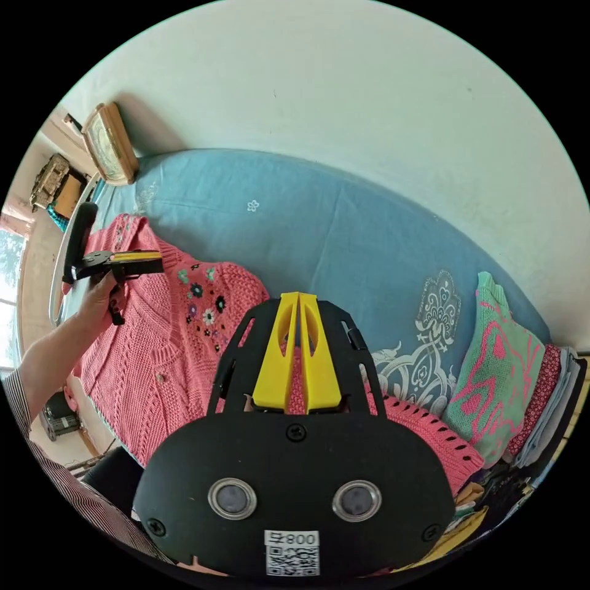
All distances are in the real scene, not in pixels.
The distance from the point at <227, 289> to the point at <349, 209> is 20.3 centimeters.
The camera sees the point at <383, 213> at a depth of 22.1 centimeters.
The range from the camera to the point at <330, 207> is 22.6 centimeters.
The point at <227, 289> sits 20.7 centimeters from the camera.
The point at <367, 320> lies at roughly 21.4 centimeters from the camera.
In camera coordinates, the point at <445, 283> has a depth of 21.0 centimeters.
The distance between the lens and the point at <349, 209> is 22.4 centimeters.
